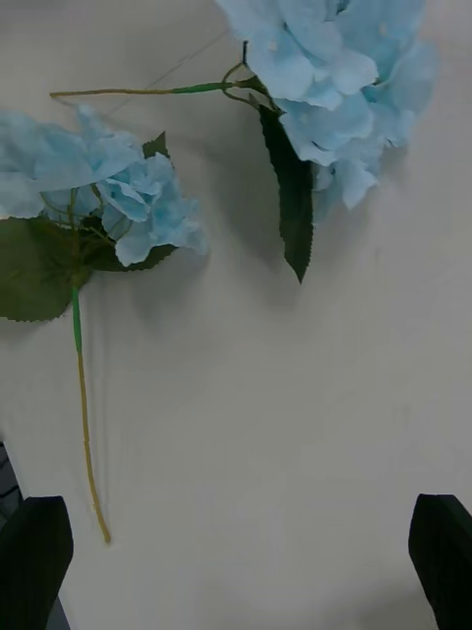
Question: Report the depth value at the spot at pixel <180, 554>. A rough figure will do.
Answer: Close to 281 millimeters.

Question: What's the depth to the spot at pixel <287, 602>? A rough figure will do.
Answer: The spot at pixel <287, 602> sits about 261 millimeters away.

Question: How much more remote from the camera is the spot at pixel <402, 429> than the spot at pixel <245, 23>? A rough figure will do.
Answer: Just about 91 millimeters.

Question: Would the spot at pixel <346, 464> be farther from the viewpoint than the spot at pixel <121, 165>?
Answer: yes

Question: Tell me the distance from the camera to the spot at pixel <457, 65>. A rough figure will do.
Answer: 251 millimeters, roughly.

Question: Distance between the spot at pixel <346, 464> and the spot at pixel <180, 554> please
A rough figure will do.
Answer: roughly 139 millimeters

